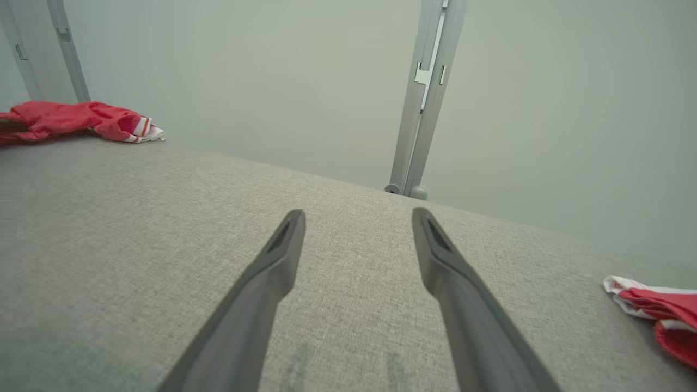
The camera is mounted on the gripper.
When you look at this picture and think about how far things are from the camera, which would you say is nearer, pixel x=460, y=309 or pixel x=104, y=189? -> pixel x=460, y=309
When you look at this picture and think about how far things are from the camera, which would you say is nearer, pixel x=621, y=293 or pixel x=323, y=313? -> pixel x=323, y=313
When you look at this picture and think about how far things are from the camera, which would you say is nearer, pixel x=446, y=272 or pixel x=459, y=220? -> pixel x=446, y=272
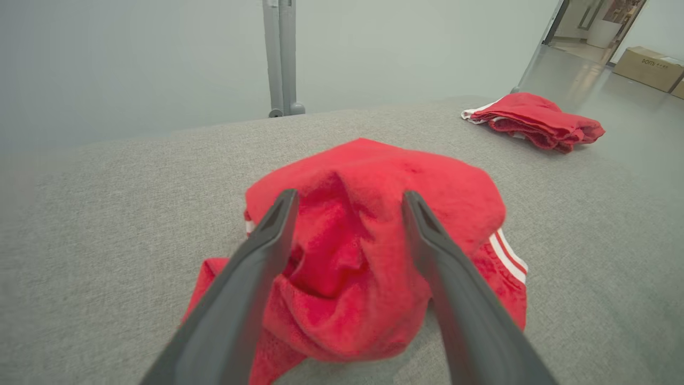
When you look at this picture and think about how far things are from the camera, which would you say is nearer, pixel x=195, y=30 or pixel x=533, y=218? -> pixel x=533, y=218
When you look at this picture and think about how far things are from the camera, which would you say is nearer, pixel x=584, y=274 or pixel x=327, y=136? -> pixel x=584, y=274
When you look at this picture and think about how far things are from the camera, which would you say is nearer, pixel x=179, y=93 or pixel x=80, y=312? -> pixel x=80, y=312
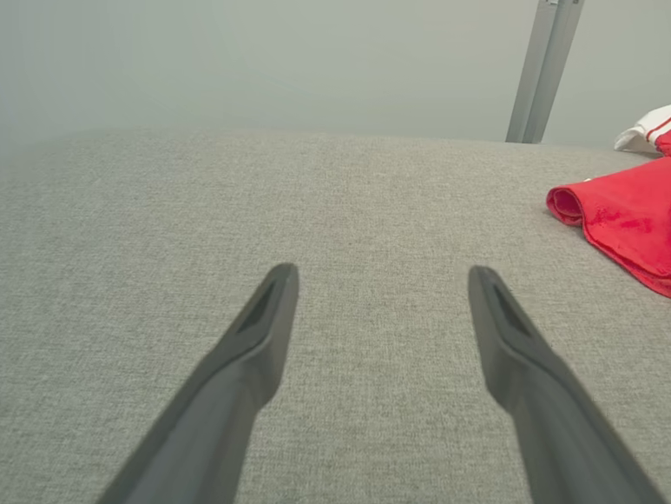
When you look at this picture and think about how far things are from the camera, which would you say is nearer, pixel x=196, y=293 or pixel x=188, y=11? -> pixel x=196, y=293
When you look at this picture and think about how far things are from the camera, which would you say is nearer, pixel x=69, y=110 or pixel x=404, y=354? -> pixel x=404, y=354
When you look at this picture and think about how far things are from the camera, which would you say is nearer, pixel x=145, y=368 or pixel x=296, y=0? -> pixel x=145, y=368
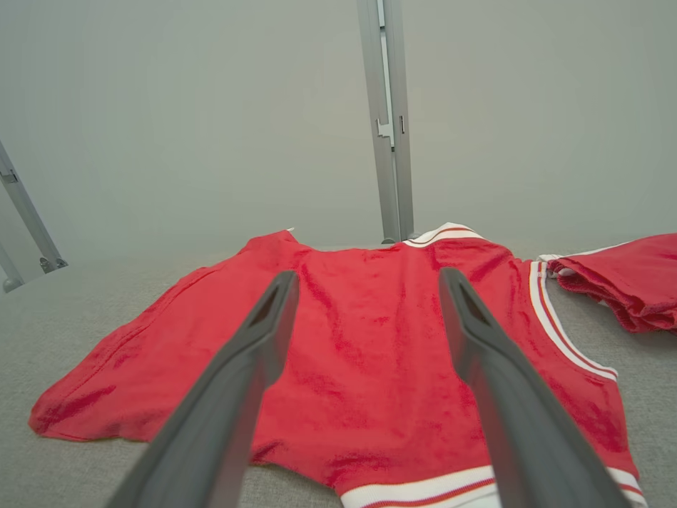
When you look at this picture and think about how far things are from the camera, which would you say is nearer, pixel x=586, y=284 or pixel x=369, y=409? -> pixel x=369, y=409
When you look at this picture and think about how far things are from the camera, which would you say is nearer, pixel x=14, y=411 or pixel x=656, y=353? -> pixel x=656, y=353
